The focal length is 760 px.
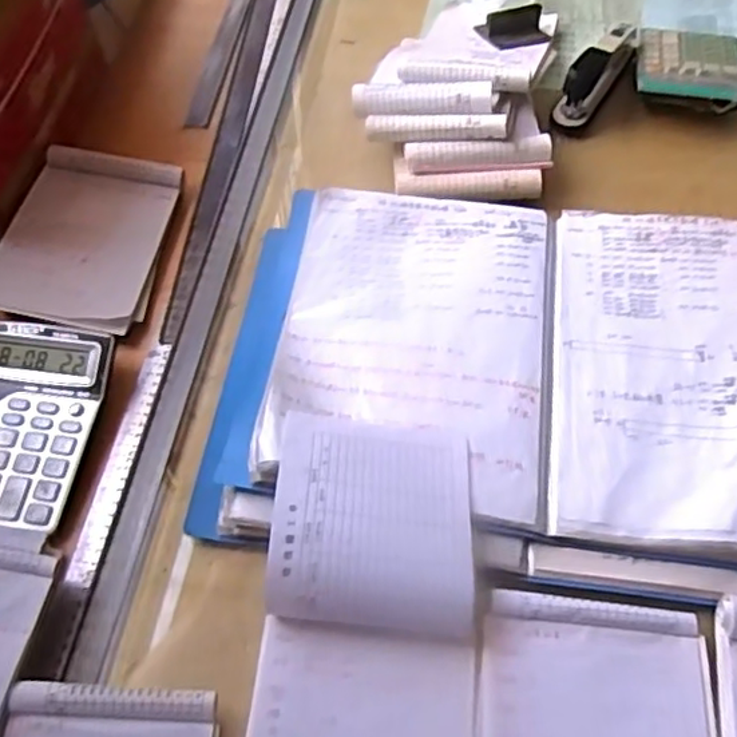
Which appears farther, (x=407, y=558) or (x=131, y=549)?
(x=131, y=549)

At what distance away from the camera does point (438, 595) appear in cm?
49.0

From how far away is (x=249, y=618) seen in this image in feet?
1.745

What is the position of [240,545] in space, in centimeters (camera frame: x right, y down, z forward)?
(-9.4, 12.9, 55.5)

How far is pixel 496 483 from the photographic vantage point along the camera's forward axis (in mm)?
543

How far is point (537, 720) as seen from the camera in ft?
1.546

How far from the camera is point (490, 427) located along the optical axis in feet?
1.857

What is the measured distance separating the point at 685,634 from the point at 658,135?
502 mm

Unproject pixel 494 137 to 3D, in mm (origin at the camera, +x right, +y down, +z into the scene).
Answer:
(115, -213, 693)

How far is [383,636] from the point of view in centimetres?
51.3

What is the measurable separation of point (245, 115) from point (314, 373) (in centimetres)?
36.8

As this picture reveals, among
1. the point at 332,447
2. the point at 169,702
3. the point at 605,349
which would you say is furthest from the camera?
the point at 605,349

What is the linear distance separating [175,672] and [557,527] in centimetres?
28.1

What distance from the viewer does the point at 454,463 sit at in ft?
1.783

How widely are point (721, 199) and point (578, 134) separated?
0.509 ft

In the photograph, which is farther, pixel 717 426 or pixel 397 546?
pixel 717 426

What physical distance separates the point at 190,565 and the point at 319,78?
565 millimetres

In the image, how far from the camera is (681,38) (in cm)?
81.2

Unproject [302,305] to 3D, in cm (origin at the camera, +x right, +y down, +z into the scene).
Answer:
(-5.6, -5.4, 64.4)

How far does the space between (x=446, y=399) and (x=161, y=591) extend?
251mm

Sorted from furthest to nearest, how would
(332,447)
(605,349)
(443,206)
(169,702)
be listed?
(443,206) → (605,349) → (332,447) → (169,702)

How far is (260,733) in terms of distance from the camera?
1.579 ft

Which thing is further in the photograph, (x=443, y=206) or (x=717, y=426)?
(x=443, y=206)
